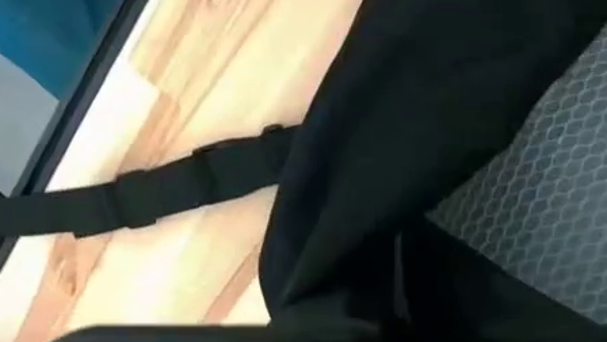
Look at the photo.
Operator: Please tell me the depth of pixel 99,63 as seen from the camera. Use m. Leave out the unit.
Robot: 0.272
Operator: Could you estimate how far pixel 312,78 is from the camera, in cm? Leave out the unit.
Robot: 22.4
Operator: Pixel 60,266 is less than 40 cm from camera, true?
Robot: Yes.
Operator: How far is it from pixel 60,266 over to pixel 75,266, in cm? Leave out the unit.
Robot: 1.2
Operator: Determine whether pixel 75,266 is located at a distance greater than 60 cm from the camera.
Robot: No.
